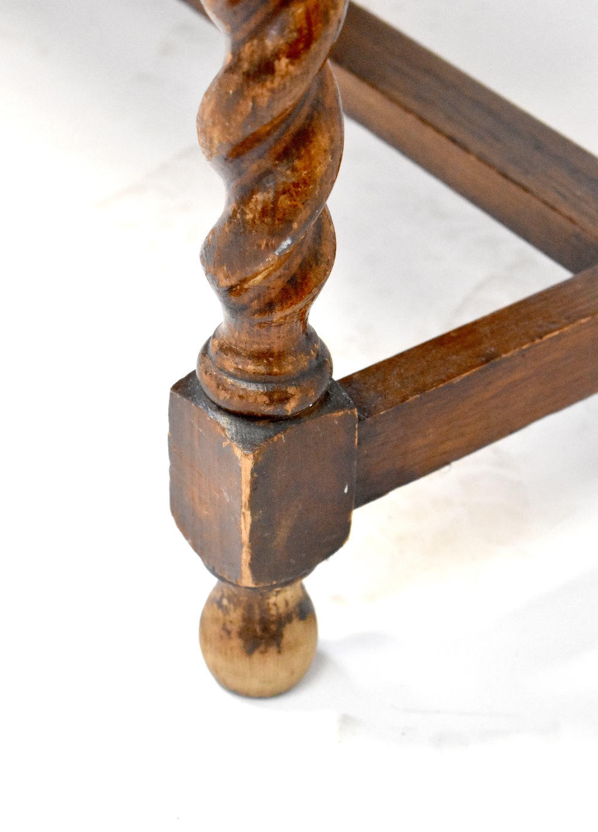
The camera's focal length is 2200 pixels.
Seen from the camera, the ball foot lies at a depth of 691 mm.
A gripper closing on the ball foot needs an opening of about 37 mm.
